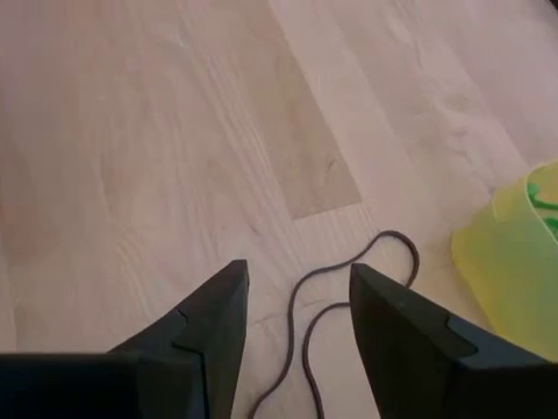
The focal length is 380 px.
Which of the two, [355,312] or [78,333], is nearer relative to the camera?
[355,312]

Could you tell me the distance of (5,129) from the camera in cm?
19.5

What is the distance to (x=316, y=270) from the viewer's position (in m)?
0.20

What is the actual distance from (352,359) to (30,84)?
231mm

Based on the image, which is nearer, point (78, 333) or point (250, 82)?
point (78, 333)

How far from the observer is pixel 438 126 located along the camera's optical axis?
0.893 feet

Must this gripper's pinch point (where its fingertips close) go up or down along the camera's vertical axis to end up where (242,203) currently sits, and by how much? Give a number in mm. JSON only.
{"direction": "up", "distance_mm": 23}

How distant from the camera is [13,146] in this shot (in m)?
0.19

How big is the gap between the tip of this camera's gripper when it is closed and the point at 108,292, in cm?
11.0

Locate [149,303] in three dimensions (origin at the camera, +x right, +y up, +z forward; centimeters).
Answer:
(-6.1, -4.4, 17.6)

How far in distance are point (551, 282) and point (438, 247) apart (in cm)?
6.4

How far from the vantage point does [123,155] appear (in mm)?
205

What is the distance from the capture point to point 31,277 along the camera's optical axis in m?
0.17

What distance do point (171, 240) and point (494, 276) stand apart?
171 millimetres

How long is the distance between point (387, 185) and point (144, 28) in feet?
0.62

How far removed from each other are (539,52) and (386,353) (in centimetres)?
37.6

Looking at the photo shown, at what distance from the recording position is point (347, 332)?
0.630 ft

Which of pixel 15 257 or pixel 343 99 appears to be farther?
pixel 343 99

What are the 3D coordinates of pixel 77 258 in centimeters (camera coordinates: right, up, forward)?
(-9.6, -2.4, 17.6)

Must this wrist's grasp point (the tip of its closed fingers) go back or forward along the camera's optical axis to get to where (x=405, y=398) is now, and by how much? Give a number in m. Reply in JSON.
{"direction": "back", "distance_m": 0.035}

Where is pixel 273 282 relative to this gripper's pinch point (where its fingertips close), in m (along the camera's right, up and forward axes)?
(-0.010, -0.018, 0.085)

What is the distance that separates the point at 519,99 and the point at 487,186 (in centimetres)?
10.2

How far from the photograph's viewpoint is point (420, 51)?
0.30 metres

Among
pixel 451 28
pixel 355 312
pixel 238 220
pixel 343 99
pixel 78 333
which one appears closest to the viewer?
pixel 355 312

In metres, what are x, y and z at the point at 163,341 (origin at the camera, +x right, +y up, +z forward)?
(-0.019, -0.021, 0.060)

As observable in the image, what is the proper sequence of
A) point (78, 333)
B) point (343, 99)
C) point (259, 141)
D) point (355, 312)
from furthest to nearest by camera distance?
point (343, 99) > point (259, 141) > point (78, 333) > point (355, 312)

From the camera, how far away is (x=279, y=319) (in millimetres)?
187
